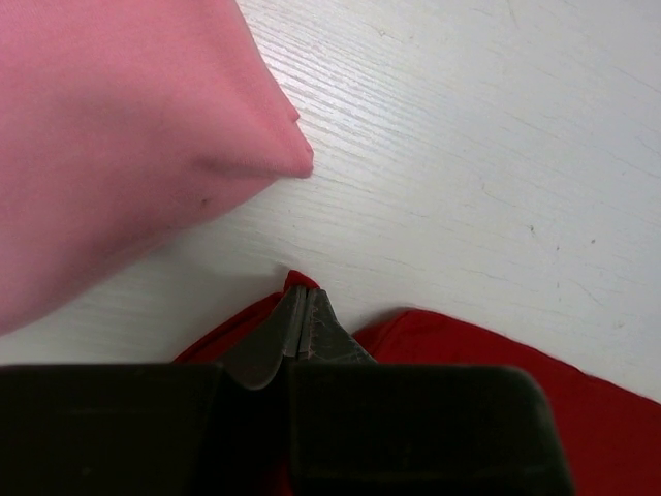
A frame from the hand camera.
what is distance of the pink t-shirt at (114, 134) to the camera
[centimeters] That's 10.1 cm.
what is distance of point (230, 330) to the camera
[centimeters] That's 15.9 cm.
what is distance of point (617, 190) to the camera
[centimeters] That's 18.6 cm.
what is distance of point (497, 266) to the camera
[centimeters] That's 18.1 cm.
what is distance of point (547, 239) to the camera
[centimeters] That's 18.4 cm.
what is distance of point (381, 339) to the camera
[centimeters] That's 17.2 cm.
